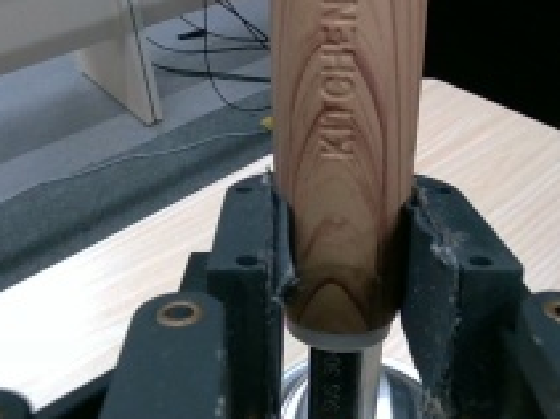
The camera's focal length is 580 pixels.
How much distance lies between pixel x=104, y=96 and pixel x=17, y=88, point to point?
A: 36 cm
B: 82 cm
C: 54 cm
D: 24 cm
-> A: 36 cm
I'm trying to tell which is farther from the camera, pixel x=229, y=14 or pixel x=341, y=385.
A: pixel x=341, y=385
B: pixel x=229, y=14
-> B: pixel x=229, y=14
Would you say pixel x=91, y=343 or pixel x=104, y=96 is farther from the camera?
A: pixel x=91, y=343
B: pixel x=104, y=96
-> B: pixel x=104, y=96
